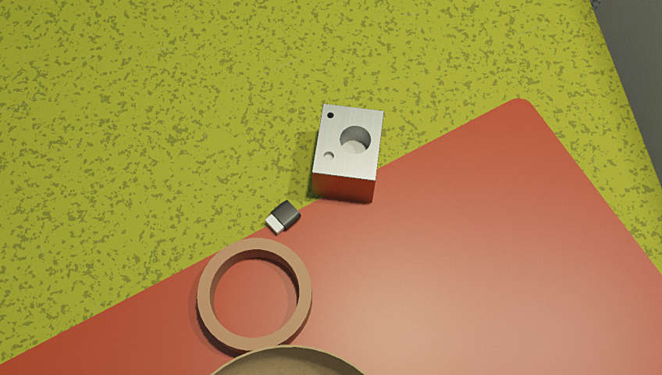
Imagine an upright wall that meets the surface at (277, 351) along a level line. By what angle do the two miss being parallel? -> 9 degrees
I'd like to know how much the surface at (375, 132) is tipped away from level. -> 1 degree
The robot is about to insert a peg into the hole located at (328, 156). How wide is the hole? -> 0.009 m
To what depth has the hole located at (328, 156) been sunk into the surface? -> 0.006 m
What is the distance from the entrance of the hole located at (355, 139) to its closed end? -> 0.029 m
